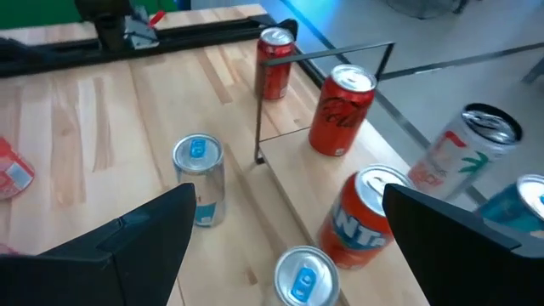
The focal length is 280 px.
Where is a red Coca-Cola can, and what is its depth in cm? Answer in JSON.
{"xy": [340, 111], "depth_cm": 33.6}
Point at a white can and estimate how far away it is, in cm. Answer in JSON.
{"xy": [463, 151], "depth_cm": 25.8}
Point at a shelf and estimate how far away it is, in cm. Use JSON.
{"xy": [297, 195], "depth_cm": 36.5}
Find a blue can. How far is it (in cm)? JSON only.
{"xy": [520, 204], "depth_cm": 23.0}
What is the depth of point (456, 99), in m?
2.015
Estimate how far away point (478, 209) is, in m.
0.278
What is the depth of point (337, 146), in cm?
38.1
